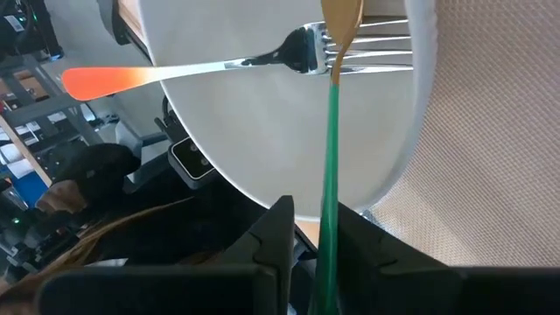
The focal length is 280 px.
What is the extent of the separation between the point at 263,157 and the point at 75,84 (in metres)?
0.128

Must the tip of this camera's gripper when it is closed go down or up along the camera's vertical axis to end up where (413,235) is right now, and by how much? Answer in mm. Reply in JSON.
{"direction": "down", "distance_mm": 33}

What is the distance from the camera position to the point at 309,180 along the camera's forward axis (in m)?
0.157

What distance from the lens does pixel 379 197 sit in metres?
0.107

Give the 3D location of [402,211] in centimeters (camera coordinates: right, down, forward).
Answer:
(7.9, 3.4, 18.6)

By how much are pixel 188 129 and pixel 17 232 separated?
1.497 ft

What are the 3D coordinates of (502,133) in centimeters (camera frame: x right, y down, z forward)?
(9.8, -1.1, 12.4)

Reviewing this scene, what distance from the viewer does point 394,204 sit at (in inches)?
7.36

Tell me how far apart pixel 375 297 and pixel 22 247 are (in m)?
0.578

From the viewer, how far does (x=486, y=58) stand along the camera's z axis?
0.114m

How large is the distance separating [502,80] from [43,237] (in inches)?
23.35

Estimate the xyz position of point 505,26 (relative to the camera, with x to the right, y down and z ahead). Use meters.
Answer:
(0.084, -0.050, 0.106)

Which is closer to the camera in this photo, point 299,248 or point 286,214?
point 286,214

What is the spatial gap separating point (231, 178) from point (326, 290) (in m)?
0.103

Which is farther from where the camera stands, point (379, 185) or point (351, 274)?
point (379, 185)

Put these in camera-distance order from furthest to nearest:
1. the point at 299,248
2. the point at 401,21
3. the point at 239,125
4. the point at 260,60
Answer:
the point at 299,248, the point at 239,125, the point at 260,60, the point at 401,21

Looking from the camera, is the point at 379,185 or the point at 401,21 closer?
the point at 379,185

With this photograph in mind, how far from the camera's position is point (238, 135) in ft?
0.582

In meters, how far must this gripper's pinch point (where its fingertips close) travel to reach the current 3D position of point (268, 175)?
0.060

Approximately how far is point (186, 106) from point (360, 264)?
5.66 inches

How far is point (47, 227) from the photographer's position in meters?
0.451

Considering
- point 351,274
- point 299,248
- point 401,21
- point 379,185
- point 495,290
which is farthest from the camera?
point 299,248

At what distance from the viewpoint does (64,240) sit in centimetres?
48.8

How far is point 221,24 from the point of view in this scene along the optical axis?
16.4 centimetres

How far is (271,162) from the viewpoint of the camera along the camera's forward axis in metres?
0.170

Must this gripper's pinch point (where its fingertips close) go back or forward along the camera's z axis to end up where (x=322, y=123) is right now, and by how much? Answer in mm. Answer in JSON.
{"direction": "forward", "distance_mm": 59}

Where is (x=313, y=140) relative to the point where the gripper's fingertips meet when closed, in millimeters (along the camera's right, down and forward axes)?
(9, -30, 58)
